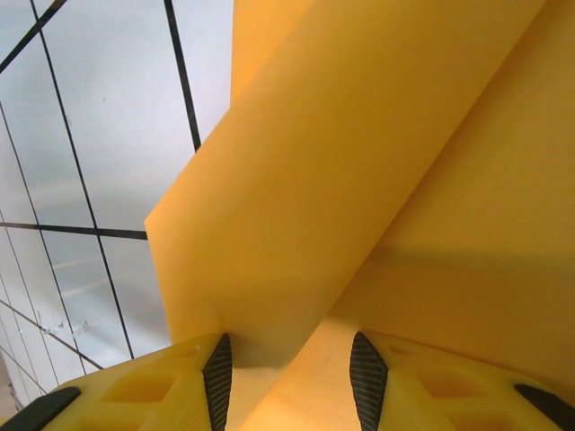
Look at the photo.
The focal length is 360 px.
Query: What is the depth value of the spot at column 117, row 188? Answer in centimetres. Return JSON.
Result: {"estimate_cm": 15.6}
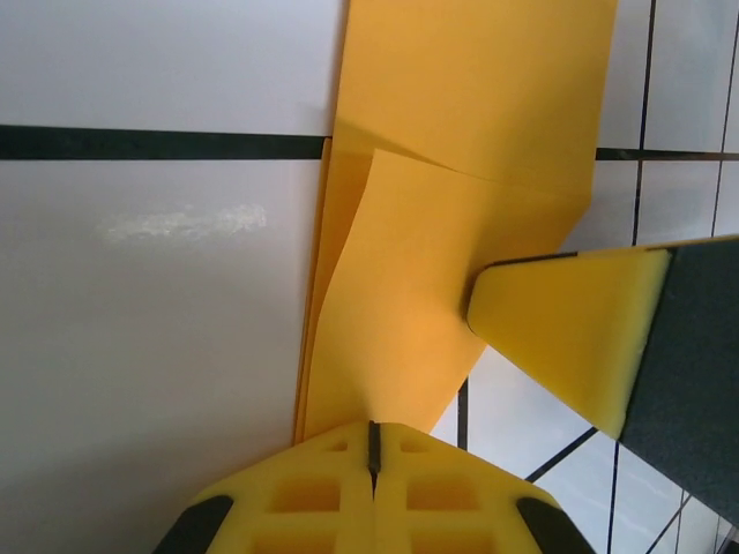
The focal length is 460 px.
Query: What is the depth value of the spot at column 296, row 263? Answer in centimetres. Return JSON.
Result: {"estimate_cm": 8.0}
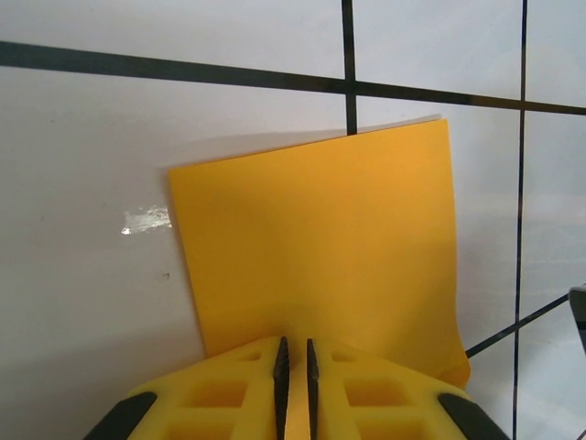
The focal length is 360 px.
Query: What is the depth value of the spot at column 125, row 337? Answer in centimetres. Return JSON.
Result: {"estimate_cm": 7.3}
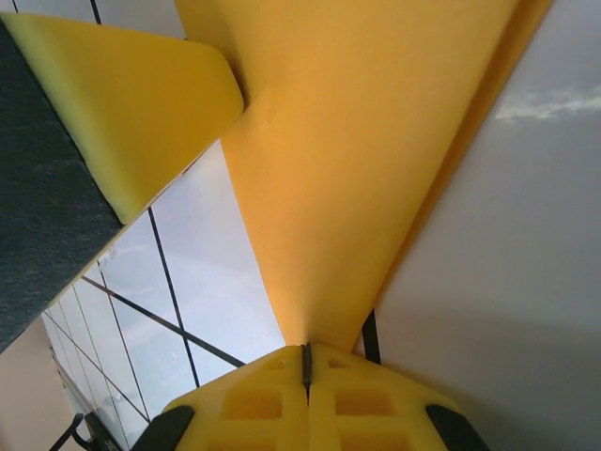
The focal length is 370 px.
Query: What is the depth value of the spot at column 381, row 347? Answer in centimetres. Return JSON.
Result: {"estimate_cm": 7.9}
